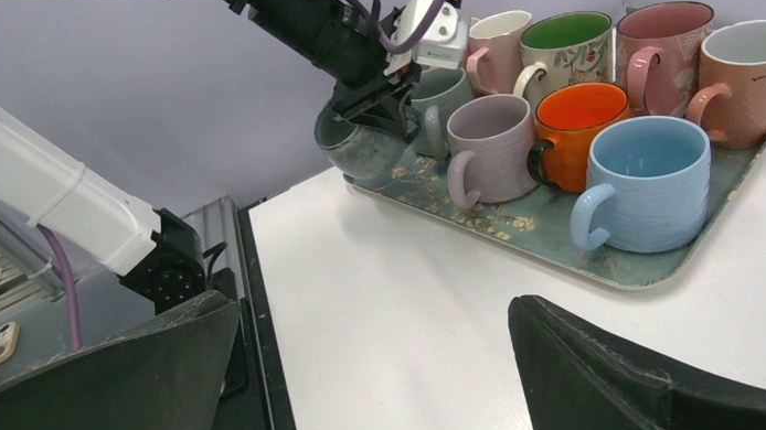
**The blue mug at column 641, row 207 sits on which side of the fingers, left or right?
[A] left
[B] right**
[B]

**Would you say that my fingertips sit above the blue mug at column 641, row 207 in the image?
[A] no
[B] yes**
[A]

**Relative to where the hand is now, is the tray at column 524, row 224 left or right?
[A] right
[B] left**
[A]

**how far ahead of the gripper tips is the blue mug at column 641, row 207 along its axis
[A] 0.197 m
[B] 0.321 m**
[A]

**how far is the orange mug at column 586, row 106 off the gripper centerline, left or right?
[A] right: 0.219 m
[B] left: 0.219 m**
[A]

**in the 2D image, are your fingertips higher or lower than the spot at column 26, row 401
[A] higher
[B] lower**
[A]

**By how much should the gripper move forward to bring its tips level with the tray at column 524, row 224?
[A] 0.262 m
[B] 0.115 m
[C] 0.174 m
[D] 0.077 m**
[A]

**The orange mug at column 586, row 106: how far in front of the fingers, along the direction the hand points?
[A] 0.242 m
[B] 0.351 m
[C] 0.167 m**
[B]

